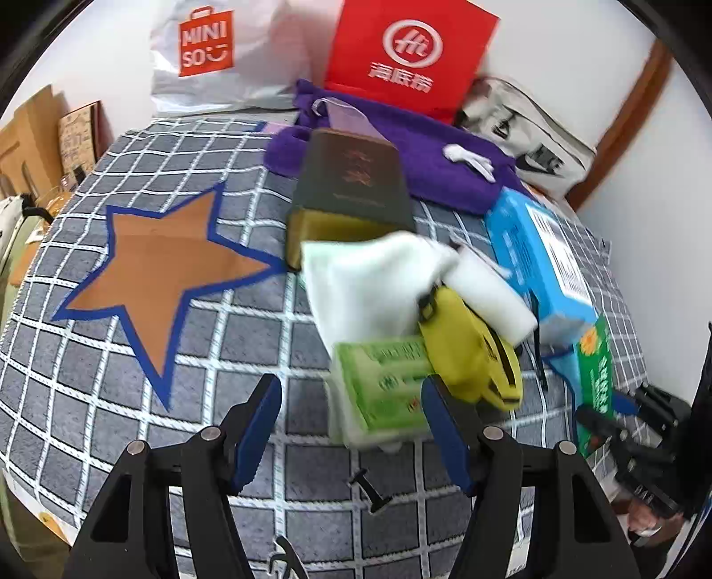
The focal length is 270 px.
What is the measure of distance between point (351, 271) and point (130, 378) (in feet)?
0.502

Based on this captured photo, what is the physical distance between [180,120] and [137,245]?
24.8cm

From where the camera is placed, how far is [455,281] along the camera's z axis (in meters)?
0.184

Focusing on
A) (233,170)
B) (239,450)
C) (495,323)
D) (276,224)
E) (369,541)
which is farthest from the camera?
(233,170)

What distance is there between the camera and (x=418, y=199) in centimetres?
27.5

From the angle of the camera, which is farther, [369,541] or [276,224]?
[276,224]

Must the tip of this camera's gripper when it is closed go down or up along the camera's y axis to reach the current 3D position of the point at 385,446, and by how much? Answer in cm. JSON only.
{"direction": "down", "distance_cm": 4.6}

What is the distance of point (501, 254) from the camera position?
0.831 feet

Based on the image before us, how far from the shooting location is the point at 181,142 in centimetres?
24.2

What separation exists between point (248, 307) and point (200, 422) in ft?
0.262

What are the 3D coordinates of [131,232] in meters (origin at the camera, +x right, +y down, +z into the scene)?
(-0.188, -0.066, 0.171)

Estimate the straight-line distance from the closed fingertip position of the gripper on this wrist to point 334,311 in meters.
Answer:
0.041

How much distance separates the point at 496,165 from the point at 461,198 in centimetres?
18.8

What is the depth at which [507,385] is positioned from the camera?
154mm

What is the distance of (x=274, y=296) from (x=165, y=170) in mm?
207

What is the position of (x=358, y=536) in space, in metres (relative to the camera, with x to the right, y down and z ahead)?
(0.004, 0.130, 0.116)

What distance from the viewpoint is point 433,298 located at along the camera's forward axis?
145 mm

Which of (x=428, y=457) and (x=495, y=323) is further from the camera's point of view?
(x=495, y=323)

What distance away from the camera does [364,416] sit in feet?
0.399

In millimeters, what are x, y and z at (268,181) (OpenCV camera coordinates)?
(-79, -121, 230)

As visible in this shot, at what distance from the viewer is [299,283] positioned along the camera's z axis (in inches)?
7.46

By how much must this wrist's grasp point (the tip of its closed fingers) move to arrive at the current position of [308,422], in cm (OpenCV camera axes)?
(-2.4, 2.9, 1.5)

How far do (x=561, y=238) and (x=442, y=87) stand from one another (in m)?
0.300

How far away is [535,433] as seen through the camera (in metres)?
0.175

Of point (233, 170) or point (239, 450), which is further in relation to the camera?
point (233, 170)

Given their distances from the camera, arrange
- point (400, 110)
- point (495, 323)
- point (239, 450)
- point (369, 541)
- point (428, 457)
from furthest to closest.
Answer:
point (400, 110) → point (495, 323) → point (428, 457) → point (369, 541) → point (239, 450)

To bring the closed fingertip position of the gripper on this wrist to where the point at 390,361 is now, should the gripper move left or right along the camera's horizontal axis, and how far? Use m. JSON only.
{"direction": "right", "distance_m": 0.020}
